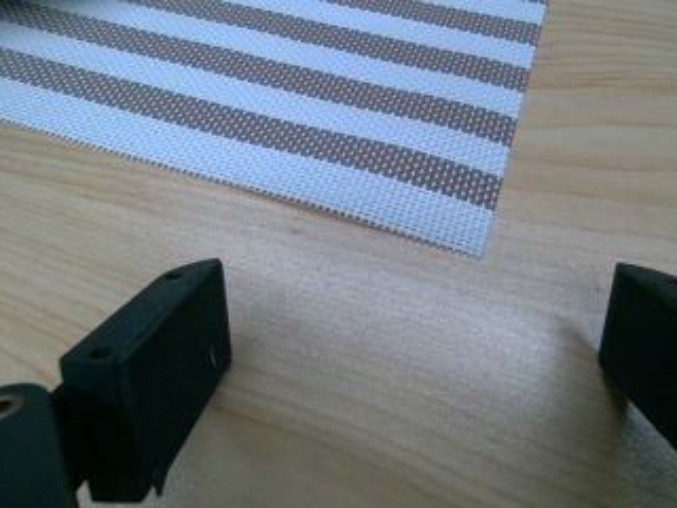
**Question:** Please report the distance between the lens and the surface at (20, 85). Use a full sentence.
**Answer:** The camera sees the surface at (20, 85) at a depth of 14.9 centimetres.

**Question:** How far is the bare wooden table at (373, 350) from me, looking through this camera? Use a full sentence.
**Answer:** The photo places the bare wooden table at (373, 350) at a depth of 10.1 centimetres.

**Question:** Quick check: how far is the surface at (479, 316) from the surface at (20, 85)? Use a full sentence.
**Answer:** The distance from the surface at (479, 316) to the surface at (20, 85) is 15.3 centimetres.

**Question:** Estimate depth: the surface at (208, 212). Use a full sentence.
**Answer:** The depth of the surface at (208, 212) is 12.2 centimetres.

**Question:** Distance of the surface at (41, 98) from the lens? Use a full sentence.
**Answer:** The camera depth at the surface at (41, 98) is 14.6 centimetres.

